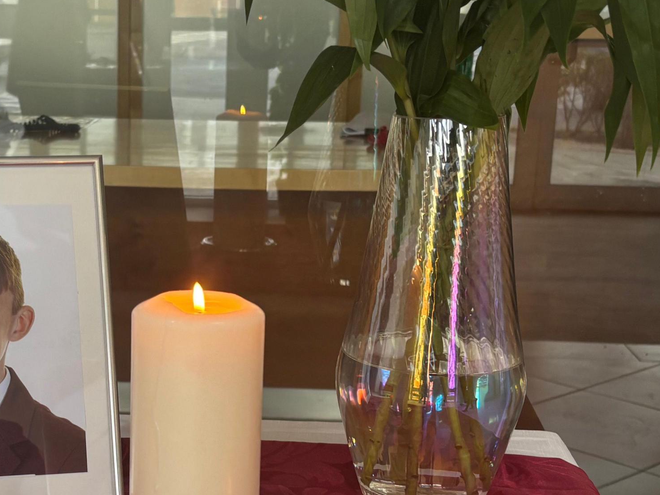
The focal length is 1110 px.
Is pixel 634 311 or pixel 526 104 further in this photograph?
pixel 634 311

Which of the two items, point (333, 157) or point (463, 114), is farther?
point (333, 157)

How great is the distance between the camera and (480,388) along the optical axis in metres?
0.70

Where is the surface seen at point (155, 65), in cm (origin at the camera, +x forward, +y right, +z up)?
(122, -19, 20)

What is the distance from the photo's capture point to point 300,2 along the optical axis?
1.20 metres

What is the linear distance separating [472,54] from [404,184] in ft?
0.28

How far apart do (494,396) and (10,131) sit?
0.73 metres

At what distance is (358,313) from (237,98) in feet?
1.84

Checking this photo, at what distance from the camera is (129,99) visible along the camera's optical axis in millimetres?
1219

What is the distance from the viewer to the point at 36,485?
2.30 feet

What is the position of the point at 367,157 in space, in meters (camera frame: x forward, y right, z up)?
(1.24, 0.04, 0.10)

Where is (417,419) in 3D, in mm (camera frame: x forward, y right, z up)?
(717, 54, -109)

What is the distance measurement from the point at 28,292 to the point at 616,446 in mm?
851

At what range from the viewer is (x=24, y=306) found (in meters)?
0.71

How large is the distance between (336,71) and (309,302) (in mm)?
603

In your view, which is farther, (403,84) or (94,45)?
(94,45)

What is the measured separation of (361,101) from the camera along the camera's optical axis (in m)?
1.21

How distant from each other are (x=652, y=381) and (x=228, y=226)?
20.0 inches

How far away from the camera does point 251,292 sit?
1263 millimetres

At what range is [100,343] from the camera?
736 mm

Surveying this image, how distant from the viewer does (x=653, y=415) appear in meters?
1.34
